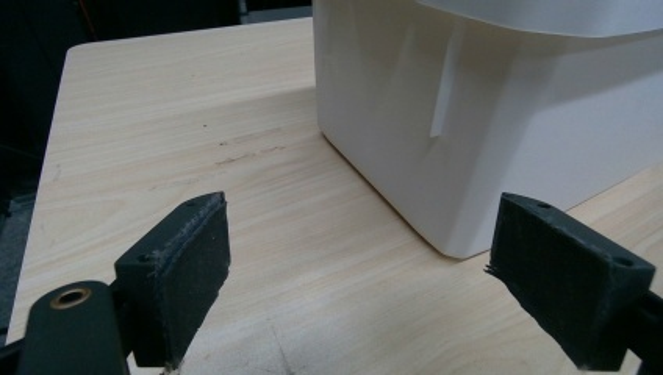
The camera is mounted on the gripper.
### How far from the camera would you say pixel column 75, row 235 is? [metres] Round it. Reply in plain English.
It's 0.19m away.

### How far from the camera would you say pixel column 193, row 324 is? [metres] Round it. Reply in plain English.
It's 0.08m away.

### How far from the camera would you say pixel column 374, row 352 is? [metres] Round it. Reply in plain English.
It's 0.15m away.

